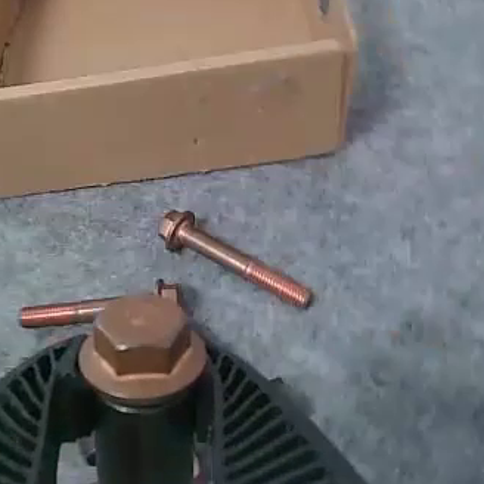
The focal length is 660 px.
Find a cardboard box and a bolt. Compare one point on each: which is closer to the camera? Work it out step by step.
Cardboard box: pixel (139, 30), depth ~ 40.5 cm
Bolt: pixel (179, 229), depth ~ 30.2 cm
Comparison: 30.2 < 40.5
Closer to the camera: bolt
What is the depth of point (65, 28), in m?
0.418
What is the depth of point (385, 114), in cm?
33.8
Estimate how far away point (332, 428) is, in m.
0.254
